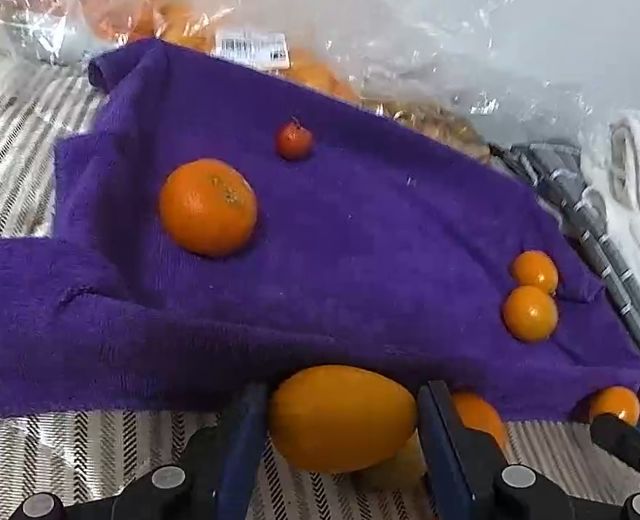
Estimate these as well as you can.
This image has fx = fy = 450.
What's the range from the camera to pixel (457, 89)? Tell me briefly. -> The camera is 37.1cm from pixel (457, 89).
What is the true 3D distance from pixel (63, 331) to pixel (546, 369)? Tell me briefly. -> Estimated: 19.2cm.
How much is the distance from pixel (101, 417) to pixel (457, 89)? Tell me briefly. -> My estimate is 37.5cm.
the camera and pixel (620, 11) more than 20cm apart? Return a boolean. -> true
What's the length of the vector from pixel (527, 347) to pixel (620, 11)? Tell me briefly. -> Straight line: 48.7cm.
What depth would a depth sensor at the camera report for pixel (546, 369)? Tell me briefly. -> The camera is 18.4cm from pixel (546, 369).
